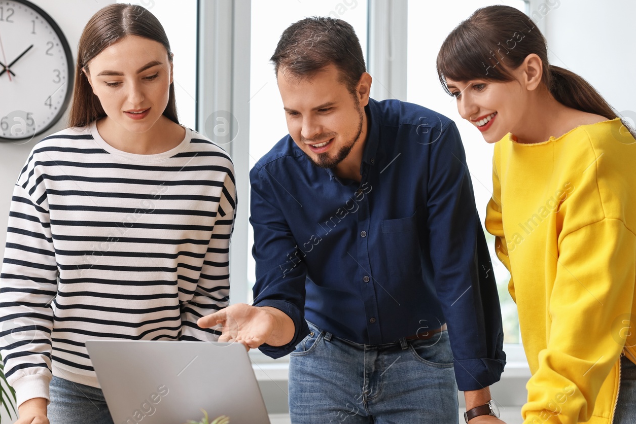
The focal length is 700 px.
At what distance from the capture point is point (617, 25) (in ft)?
10.7

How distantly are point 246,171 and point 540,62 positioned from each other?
177 cm

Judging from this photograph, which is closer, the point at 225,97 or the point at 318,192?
the point at 318,192

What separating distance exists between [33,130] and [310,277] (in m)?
1.23

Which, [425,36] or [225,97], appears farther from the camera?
[425,36]

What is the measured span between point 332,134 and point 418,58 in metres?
2.02

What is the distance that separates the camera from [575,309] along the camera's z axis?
1081 millimetres

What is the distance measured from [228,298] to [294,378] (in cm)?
26

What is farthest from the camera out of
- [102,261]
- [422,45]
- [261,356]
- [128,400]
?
[422,45]

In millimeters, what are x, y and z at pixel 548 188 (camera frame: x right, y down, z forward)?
(422, -42, 1280)

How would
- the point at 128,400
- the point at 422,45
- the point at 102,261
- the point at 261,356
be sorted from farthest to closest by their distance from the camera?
the point at 422,45
the point at 261,356
the point at 102,261
the point at 128,400

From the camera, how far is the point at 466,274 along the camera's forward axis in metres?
1.49

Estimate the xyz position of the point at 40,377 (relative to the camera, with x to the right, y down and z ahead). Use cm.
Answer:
(-54, 32, 136)

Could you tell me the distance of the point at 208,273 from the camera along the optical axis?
159 centimetres

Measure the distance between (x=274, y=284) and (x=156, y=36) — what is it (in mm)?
599

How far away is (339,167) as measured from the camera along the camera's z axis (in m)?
1.65

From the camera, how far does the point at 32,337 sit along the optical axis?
1.42 m

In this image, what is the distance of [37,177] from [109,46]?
318 millimetres

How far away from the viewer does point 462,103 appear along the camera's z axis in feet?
4.43

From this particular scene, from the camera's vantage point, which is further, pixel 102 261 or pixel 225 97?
pixel 225 97

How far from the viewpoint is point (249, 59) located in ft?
9.56

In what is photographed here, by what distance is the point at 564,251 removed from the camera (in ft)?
3.77

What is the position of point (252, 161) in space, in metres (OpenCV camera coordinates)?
(-0.28, -0.21, 2.96)
